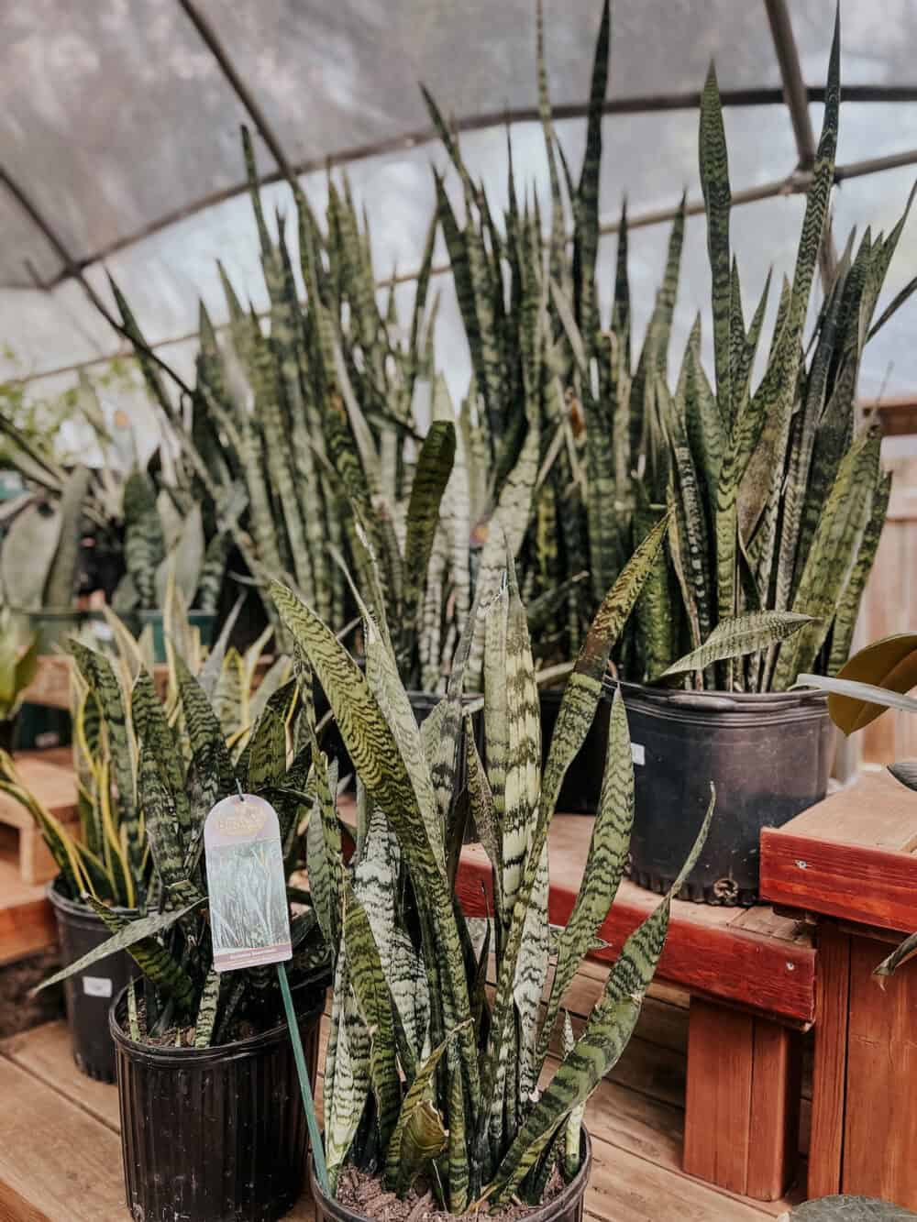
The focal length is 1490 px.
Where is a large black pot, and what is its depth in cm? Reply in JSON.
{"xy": [740, 770], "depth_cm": 151.6}
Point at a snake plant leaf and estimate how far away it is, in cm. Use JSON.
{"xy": [554, 775], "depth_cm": 118.8}
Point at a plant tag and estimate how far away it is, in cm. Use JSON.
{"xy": [246, 884], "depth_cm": 127.7}
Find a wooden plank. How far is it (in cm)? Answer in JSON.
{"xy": [689, 940], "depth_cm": 149.0}
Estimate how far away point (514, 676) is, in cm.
120.3
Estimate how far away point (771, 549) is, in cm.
157.8
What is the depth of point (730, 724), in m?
1.507
